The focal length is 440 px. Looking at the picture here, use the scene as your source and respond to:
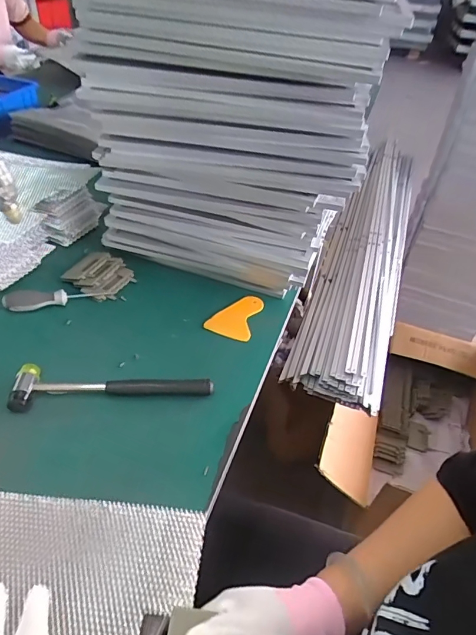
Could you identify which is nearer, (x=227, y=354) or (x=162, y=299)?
(x=227, y=354)

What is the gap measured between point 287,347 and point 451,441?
0.47m

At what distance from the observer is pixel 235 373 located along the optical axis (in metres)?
0.58

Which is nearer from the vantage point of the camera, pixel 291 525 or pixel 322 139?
pixel 322 139

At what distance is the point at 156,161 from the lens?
23.39 inches

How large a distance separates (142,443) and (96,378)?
0.10 m

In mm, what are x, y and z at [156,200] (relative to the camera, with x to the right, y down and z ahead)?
(-125, -179, 672)

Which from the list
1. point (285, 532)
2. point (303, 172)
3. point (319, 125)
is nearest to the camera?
point (319, 125)

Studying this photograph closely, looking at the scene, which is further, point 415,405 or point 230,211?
point 415,405

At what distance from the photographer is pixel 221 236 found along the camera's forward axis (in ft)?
2.23

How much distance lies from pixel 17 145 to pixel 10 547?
1.01 m

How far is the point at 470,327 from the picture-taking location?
1.59 meters

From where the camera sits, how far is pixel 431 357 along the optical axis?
1150mm

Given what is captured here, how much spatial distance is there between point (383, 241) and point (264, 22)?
0.73m

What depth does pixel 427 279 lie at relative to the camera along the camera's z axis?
61.58 inches

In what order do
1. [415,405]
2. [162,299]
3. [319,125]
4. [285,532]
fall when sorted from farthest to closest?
[415,405]
[162,299]
[285,532]
[319,125]

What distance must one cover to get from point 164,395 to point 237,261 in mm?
243

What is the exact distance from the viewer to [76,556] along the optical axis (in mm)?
413

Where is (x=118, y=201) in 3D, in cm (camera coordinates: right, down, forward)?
(-19.2, -18.6, 70.4)

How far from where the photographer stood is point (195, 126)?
54.5cm

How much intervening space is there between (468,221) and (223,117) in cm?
113.7

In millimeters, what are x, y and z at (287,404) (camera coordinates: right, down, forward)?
(134, 238, 1195)

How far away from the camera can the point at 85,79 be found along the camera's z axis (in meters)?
0.53
